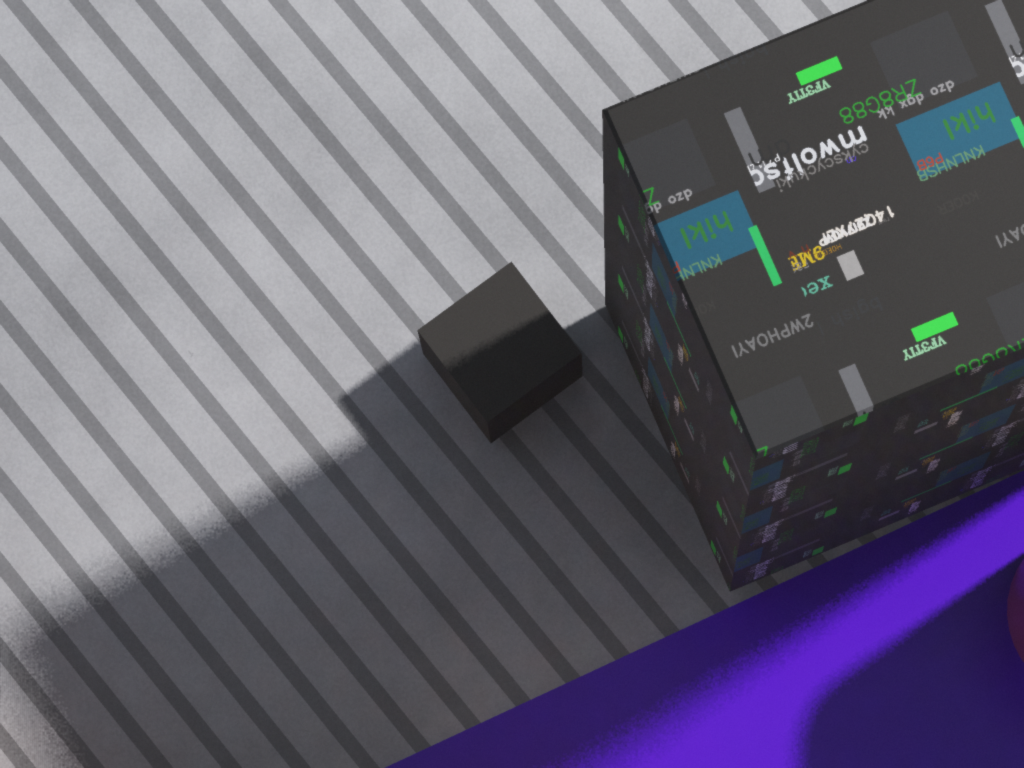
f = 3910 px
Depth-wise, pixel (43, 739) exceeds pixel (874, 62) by 15.3 cm.
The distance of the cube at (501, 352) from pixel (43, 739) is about 13.6 cm.
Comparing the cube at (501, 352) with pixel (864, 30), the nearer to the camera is pixel (864, 30).
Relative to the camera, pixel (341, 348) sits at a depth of 90.1 cm.
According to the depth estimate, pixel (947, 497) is 88.4 cm from the camera.
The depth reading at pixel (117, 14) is 91.8 cm.
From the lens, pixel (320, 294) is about 90.3 cm away.
